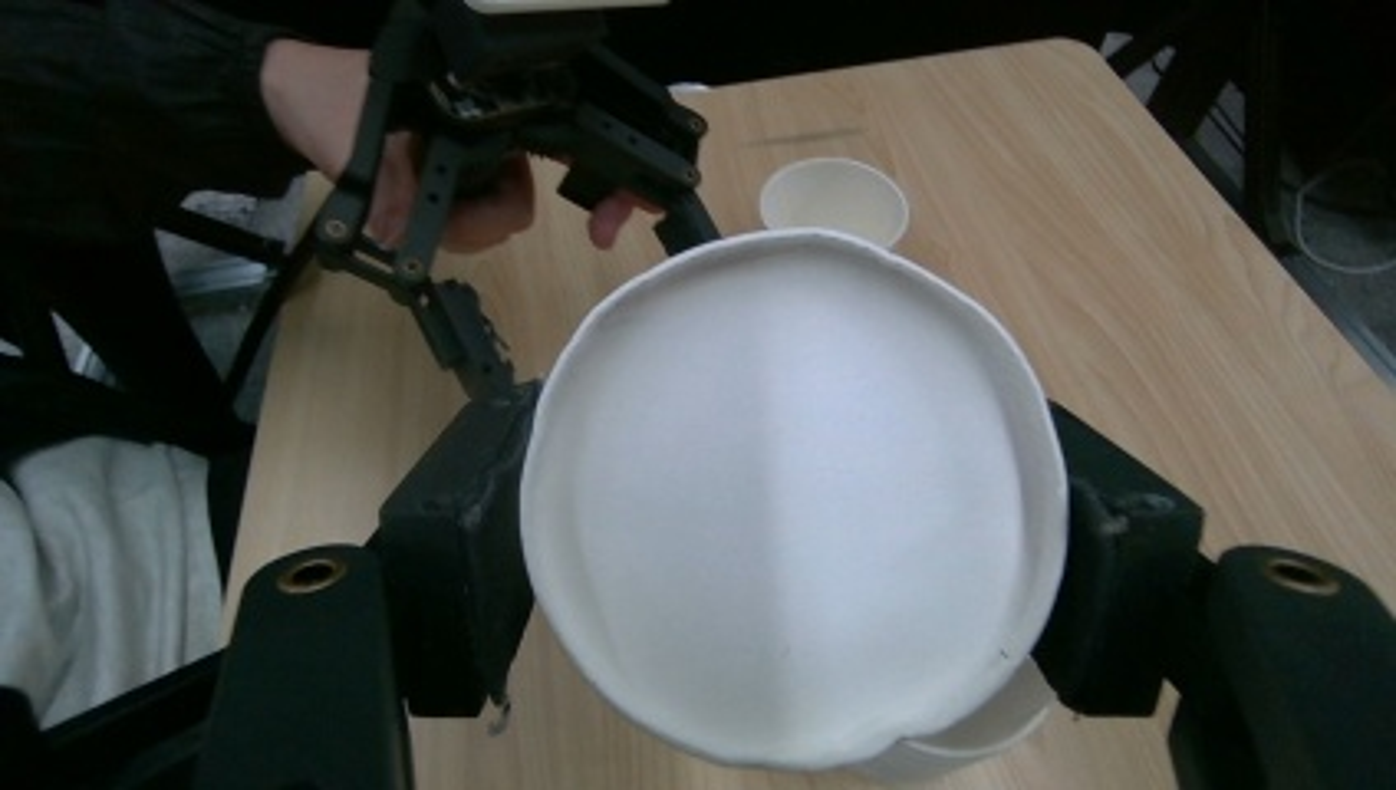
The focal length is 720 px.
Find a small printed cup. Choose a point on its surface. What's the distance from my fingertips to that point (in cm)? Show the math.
Where the fingertips would meet: pixel (752, 449), depth ≈ 11.2 cm
Small printed cup: pixel (828, 192), depth ≈ 37.7 cm
Forward = object depth − fingertip depth = 37.7 − 11.2 = 26.5 cm
Right of the fingertips ≈ 6.2 cm
Down from the fingertips ≈ -11.6 cm
Distance = √(forward² + right² + down²) = √(26.5² + 6.2² + (-11.6)²) = 29.6 cm
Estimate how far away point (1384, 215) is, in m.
1.290
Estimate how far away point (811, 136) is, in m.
0.500
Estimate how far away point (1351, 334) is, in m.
1.159
